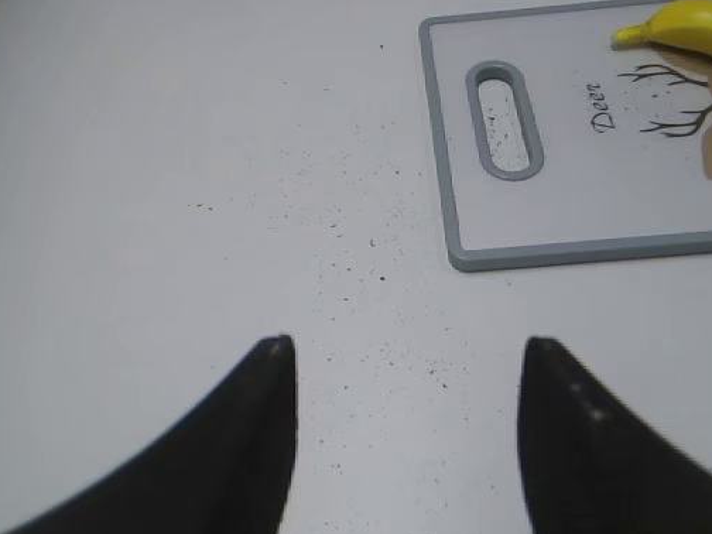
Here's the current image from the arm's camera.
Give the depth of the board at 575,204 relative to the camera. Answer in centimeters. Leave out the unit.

40.1

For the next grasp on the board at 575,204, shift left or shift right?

right

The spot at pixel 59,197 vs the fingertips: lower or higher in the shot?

higher

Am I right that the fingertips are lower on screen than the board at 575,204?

yes

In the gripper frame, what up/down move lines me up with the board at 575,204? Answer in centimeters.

6.7 down

